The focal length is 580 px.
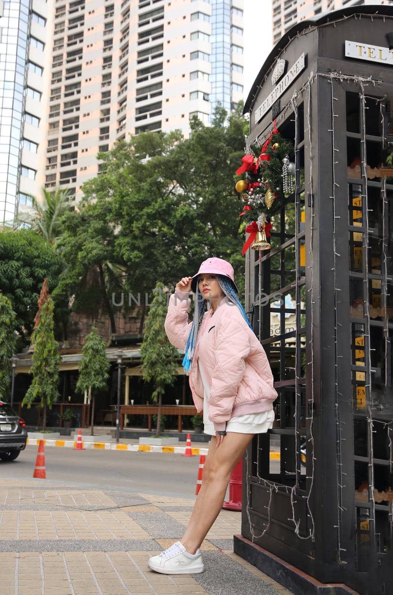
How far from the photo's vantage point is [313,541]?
10.9 ft

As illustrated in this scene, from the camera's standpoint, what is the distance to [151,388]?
89.8ft

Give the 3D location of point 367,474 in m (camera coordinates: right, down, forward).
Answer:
(1.03, 1.07, 3.51)

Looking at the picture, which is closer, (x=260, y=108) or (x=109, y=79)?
(x=260, y=108)

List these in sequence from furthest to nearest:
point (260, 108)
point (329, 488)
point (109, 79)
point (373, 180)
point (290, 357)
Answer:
point (109, 79) > point (290, 357) > point (260, 108) > point (373, 180) > point (329, 488)

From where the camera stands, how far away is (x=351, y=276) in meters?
3.63

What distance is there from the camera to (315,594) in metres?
3.14

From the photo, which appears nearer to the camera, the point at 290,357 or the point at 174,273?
the point at 290,357

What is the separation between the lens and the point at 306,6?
3044 inches

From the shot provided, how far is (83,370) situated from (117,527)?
59.4ft

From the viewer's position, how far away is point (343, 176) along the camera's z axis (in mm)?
3650

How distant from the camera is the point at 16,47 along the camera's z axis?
61.9 metres

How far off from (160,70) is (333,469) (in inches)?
2561

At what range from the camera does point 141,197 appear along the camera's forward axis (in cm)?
2744

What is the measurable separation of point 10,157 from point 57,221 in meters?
25.5

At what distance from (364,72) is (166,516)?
4.44 metres

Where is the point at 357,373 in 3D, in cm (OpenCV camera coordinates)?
(100, 47, 364)

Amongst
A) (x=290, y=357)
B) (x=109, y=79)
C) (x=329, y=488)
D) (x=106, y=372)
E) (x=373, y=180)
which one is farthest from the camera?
(x=109, y=79)

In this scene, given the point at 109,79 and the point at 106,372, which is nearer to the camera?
the point at 106,372

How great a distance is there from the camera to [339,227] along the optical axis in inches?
141

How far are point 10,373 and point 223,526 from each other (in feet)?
76.5

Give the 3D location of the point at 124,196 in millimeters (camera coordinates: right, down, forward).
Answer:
(-3552, -4976, 28656)

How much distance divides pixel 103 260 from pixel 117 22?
52.4m
